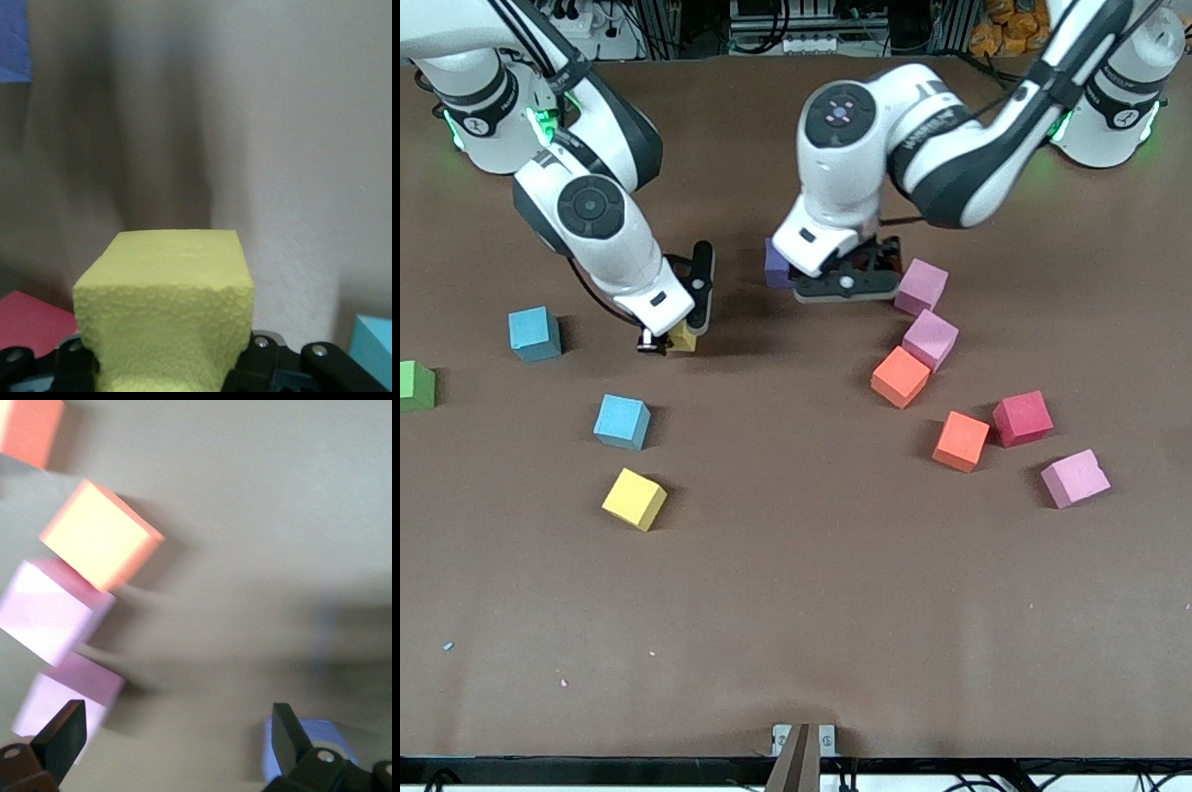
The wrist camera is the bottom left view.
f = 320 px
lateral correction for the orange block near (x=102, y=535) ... Left by 6.2 centimetres
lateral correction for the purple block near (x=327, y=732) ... Right by 12.6 centimetres
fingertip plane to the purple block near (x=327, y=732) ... 11.5 centimetres
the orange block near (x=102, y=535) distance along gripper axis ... 8.0 centimetres
